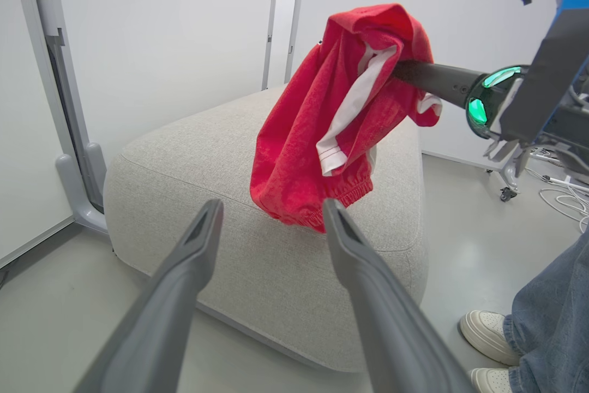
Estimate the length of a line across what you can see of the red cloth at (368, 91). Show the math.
Physical size ≈ 18.1 cm
Endpoints: (287, 223), (414, 19)
Size in the image = √((414 - 287)² + (223 - 19)²) = 240 px
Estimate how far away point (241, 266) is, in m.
0.380
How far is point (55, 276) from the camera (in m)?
0.599
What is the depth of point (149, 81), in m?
0.769
